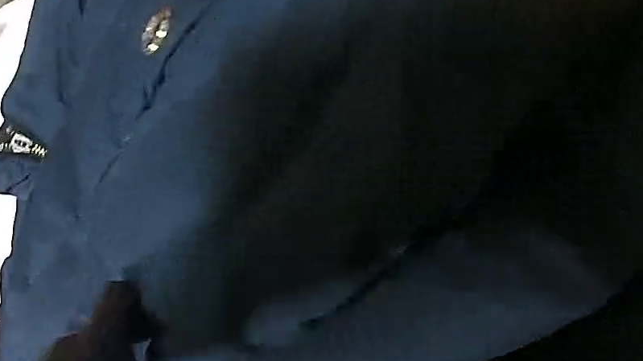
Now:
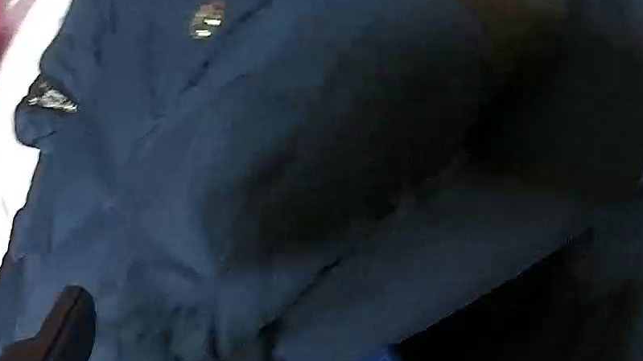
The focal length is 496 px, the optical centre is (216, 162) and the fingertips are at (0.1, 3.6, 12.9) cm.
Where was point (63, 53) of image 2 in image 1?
[22, 95]
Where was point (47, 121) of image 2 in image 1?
[17, 167]
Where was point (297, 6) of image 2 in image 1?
[251, 2]
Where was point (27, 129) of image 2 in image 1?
out of view
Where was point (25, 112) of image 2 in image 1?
out of view
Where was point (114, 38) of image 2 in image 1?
[73, 68]
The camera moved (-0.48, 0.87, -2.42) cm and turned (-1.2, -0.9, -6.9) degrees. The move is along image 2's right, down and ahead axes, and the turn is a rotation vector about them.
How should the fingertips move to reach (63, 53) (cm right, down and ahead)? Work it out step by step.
In image 1: (22, 95)
Lens distortion: too large to triangulate
Estimated depth: about 29.5 cm
Right of the camera: about -9.5 cm
Down from the camera: about -6.9 cm
From the fingertips = (right, down, depth) - fingertips = (-9.5, -6.9, 29.5) - (0.1, 3.6, 12.9) = (-9.6, -10.5, 16.6) cm
Is that point where the fingertips would close? no
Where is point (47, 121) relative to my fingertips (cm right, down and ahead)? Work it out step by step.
In image 1: (17, 167)
Lens distortion: too large to triangulate
Estimated depth: about 30.3 cm
Right of the camera: about -10.8 cm
Down from the camera: about -2.7 cm
From the fingertips = (right, down, depth) - fingertips = (-10.8, -2.7, 30.3) - (0.1, 3.6, 12.9) = (-10.9, -6.3, 17.4) cm
Is that point where the fingertips would close? no
